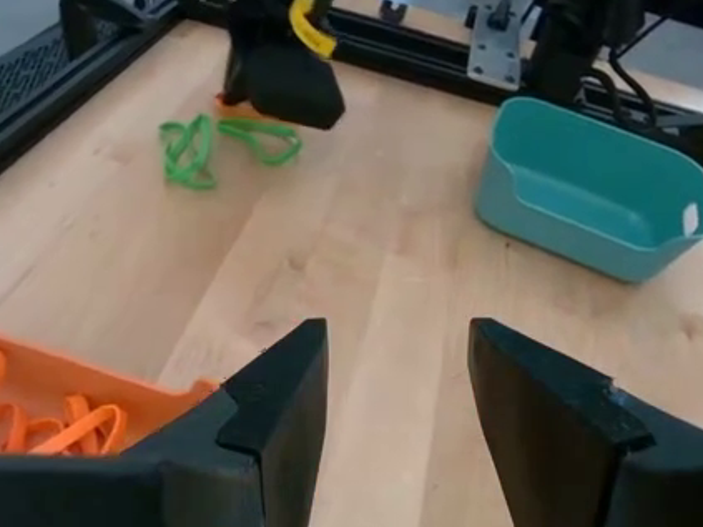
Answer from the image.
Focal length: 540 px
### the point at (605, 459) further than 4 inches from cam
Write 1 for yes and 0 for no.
0

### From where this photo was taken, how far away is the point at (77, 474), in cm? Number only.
3.5

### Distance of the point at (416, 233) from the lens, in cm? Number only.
37.6

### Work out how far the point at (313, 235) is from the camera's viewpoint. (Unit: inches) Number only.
14.0

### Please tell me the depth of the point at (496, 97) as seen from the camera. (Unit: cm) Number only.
50.6

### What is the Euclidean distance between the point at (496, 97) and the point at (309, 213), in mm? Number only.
247

